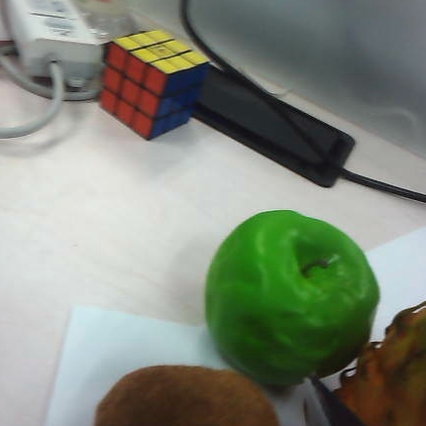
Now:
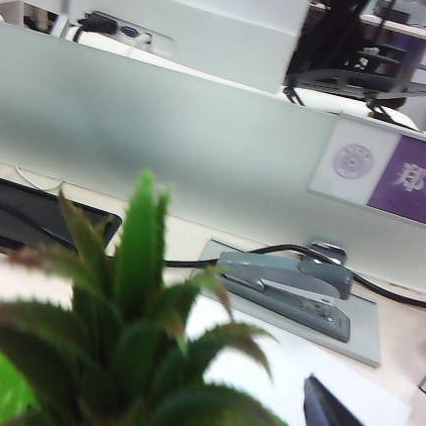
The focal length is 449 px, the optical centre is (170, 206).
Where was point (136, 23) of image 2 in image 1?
out of view
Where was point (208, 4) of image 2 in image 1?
out of view
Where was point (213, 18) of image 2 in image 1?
out of view
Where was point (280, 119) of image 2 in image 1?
out of view
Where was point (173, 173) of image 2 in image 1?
out of view
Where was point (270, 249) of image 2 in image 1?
out of view
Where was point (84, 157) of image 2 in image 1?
[321, 66]
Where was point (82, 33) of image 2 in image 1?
out of view
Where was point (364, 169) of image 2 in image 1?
out of view
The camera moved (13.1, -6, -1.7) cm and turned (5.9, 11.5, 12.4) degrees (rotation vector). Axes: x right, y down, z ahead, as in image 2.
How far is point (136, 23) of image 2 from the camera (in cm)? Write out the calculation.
In image 1: out of view, so can't triangulate
Depth by eye ≈ 58.0 cm
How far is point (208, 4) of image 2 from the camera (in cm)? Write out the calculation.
In image 1: out of view, so can't triangulate
Depth by eye ≈ 53.7 cm
